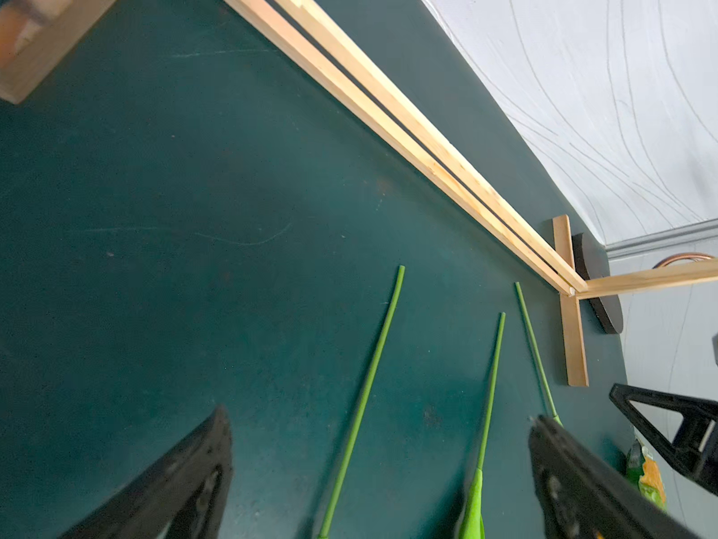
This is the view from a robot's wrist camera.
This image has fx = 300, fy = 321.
The distance from the camera to the surface at x=152, y=430 is 146 mm.
The distance from the camera to the surface at x=356, y=341 is 218 mm.
The distance from the camera to the surface at x=633, y=115 is 456 mm.
The distance from the camera to the surface at x=130, y=499 is 69 mm.
The distance from the camera to the surface at x=76, y=50 is 156 mm.
The distance from the camera to the surface at x=521, y=439 is 319 mm.
Seen from the camera, the surface at x=601, y=380 lies at a depth of 506 mm.
The surface at x=356, y=341 and the surface at x=601, y=380 sit about 536 mm from each other.
